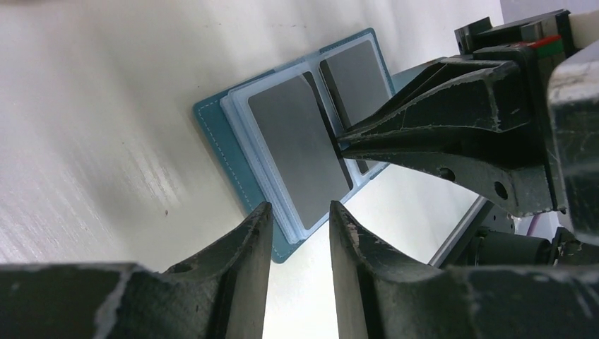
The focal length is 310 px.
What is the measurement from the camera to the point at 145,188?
0.14 m

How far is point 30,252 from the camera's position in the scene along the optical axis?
0.12 m

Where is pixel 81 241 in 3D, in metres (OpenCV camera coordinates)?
(-0.096, 0.031, 0.130)

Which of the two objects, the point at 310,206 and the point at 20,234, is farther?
the point at 310,206

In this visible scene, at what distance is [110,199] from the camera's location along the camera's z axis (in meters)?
0.14

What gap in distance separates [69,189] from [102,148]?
2.1 centimetres

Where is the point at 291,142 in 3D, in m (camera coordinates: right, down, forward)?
(-0.008, -0.017, 0.184)

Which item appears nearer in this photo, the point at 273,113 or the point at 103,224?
the point at 103,224

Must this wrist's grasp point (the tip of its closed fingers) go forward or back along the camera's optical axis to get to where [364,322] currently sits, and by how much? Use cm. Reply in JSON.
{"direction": "back", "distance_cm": 8.7}

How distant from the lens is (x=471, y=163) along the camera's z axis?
0.446 ft

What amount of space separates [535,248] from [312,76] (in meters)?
0.27

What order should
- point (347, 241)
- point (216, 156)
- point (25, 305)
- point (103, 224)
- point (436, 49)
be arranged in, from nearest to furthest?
point (25, 305) < point (347, 241) < point (103, 224) < point (216, 156) < point (436, 49)

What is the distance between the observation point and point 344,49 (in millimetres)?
213

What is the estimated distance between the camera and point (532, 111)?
10.5 cm

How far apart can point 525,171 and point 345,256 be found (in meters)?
0.08

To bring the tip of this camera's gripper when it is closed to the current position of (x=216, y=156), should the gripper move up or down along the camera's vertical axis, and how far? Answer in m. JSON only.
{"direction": "up", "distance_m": 0.026}

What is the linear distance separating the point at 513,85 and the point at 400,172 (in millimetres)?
166

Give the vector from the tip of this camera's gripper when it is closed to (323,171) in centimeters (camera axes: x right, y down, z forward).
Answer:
(1.4, -1.8, 5.0)

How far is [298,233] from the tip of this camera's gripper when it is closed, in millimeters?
44

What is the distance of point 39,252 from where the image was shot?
0.12 m

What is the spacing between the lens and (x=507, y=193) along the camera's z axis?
0.12 metres

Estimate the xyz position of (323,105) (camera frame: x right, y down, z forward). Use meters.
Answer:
(0.012, -0.043, 0.200)

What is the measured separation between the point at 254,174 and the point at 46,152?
0.301 ft

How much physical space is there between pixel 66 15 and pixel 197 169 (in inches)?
3.35

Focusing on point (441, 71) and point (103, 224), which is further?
point (441, 71)

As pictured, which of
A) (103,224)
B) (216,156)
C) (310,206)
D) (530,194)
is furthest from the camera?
(310,206)

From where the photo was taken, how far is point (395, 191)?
261 millimetres
